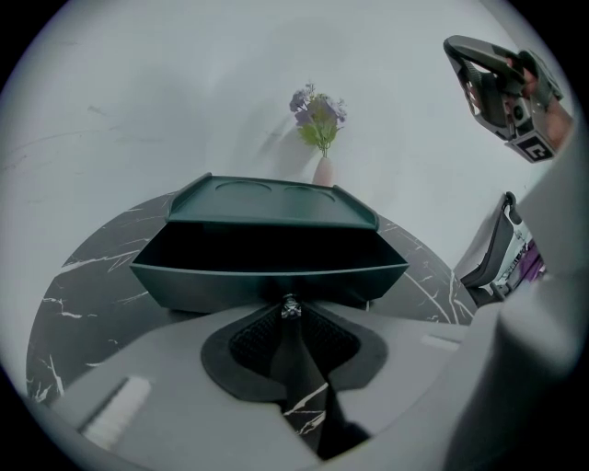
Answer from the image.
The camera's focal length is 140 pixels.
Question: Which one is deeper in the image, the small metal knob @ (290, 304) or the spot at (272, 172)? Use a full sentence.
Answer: Of the spot at (272, 172) and the small metal knob @ (290, 304), the more remote from the camera is the spot at (272, 172).

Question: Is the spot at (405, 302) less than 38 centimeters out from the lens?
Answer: Yes.

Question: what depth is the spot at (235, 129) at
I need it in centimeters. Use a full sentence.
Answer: The distance between the lens and the spot at (235, 129) is 39.6 centimeters.

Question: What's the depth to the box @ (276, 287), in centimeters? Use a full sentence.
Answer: The box @ (276, 287) appears at a camera distance of 10.8 centimeters.

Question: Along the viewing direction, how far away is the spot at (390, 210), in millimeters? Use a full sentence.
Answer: In this image, the depth of the spot at (390, 210) is roughly 514 millimeters.

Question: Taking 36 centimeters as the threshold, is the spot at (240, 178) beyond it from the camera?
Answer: No.

